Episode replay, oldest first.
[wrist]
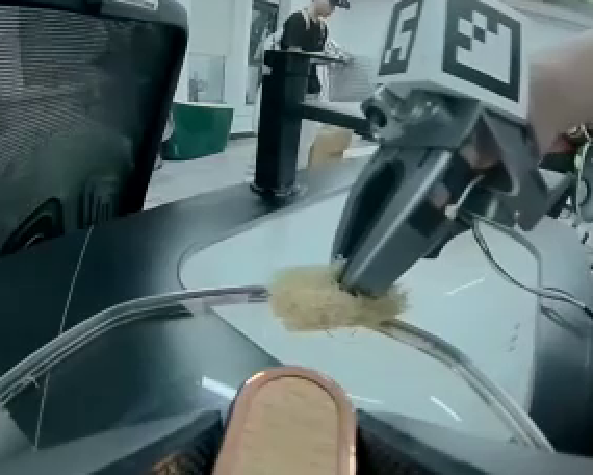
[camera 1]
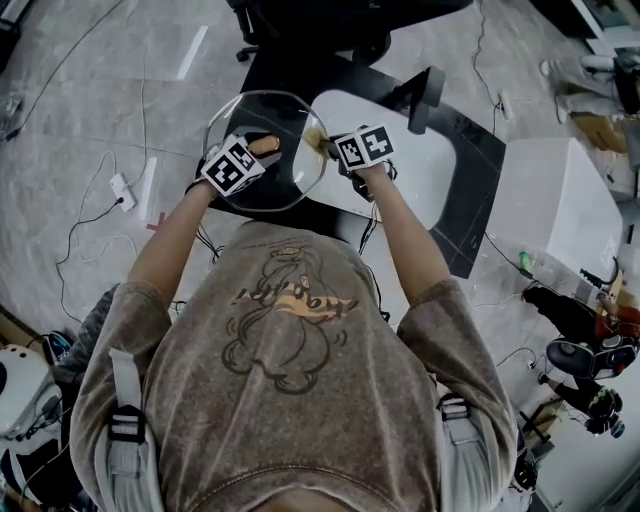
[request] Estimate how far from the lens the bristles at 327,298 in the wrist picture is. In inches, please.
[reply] Roughly 7.2 inches.
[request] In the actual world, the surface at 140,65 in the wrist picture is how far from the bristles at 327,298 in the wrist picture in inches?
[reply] Best guess: 17.9 inches.
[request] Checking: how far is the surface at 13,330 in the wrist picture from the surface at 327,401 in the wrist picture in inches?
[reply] Approximately 8.7 inches.
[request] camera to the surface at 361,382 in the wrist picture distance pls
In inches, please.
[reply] Roughly 6.9 inches.
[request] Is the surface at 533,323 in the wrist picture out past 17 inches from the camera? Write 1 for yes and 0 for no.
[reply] 0
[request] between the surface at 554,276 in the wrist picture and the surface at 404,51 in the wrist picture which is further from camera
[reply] Probably the surface at 554,276 in the wrist picture.
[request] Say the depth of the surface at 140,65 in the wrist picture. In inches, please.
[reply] Around 16.4 inches.
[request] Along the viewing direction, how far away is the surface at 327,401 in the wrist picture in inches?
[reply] Its depth is about 3.5 inches.
